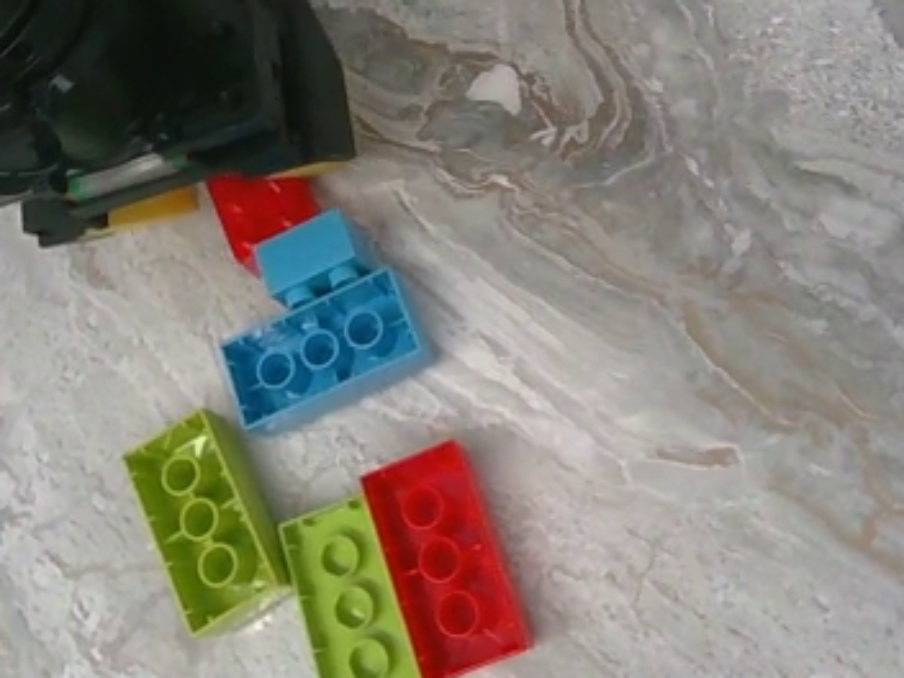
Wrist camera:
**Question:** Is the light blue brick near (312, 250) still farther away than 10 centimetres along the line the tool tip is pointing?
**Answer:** yep

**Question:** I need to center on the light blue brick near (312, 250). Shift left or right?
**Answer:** left

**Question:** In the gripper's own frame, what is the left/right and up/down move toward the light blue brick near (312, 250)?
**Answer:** left by 5.0 centimetres / down by 7.6 centimetres

